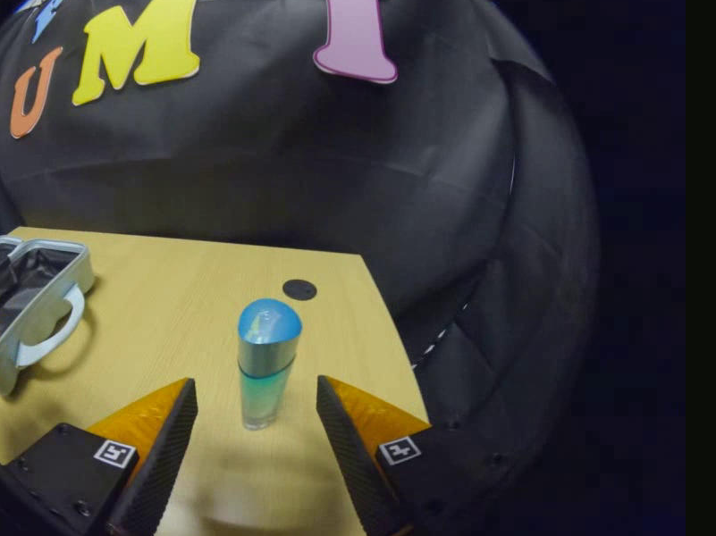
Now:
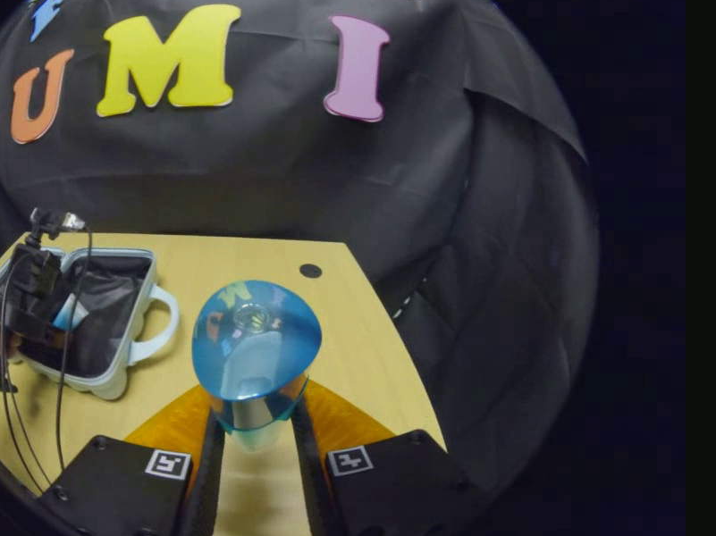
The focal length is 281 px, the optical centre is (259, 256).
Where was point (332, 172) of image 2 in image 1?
[337, 154]
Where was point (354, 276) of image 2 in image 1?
[366, 298]
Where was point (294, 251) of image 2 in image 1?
[287, 262]
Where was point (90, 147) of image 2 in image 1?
[67, 137]
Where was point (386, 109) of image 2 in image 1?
[400, 69]
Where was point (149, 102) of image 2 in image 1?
[117, 84]
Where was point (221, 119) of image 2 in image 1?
[189, 91]
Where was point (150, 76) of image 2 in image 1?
[119, 58]
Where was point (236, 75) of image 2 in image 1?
[205, 43]
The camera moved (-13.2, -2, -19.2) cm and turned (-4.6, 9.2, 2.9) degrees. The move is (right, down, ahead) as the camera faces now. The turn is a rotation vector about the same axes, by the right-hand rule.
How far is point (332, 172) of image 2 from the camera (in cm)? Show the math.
Match in image 1: (337, 154)
Lens distortion: too large to triangulate
Depth by eye ≈ 67.8 cm
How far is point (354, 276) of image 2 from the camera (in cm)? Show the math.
Match in image 1: (366, 298)
Lens distortion: too large to triangulate
Depth by eye ≈ 67.8 cm
